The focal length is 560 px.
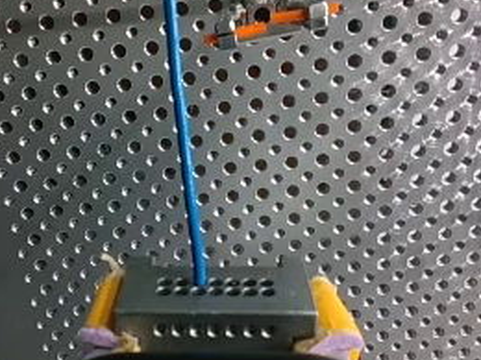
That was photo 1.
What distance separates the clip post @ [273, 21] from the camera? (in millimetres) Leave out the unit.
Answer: 176
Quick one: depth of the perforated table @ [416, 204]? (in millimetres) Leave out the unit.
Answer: 374
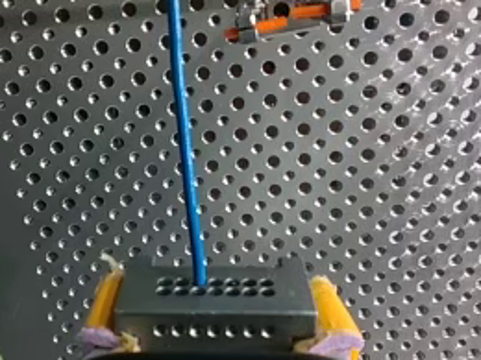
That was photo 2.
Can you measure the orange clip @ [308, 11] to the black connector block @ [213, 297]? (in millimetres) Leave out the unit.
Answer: 101
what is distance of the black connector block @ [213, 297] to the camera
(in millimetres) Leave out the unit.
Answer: 115
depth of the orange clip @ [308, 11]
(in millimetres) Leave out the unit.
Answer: 176
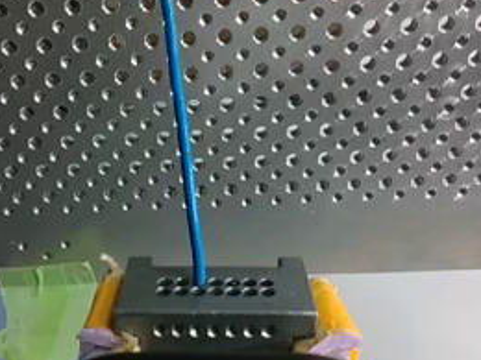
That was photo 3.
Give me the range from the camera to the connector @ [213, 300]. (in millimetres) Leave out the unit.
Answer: 113
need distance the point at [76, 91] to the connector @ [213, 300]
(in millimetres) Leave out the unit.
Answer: 241
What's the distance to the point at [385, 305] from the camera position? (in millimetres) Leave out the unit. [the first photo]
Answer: 398
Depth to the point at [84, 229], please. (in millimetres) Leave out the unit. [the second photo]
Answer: 377
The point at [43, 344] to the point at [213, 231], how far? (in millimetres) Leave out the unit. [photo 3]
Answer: 143
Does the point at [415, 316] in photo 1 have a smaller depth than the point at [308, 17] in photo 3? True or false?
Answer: False
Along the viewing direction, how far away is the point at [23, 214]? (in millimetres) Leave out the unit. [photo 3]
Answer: 365
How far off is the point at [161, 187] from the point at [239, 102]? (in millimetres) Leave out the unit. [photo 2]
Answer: 76
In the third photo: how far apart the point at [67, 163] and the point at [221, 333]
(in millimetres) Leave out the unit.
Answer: 259
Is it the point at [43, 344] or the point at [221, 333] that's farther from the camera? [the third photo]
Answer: point at [43, 344]
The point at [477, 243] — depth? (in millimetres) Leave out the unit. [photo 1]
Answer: 382
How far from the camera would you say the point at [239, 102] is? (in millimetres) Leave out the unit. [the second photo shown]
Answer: 352
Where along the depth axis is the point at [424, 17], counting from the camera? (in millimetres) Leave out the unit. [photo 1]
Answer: 337
